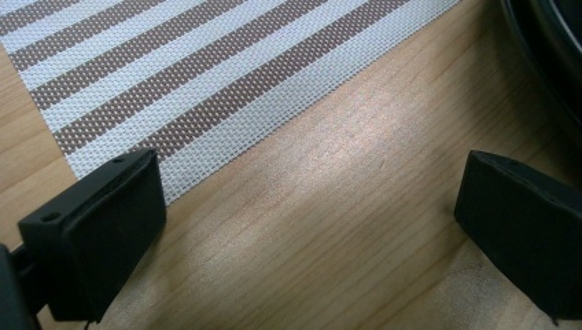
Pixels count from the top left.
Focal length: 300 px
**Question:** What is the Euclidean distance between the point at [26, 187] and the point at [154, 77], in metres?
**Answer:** approximately 0.056 m

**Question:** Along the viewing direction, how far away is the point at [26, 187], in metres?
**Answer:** approximately 0.096 m

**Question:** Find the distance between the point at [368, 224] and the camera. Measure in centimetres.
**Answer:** approximately 9.4 cm

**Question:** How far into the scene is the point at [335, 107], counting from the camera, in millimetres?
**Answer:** approximately 110 mm

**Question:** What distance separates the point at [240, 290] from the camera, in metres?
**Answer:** approximately 0.086 m

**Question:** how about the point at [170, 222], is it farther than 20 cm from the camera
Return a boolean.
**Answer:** false

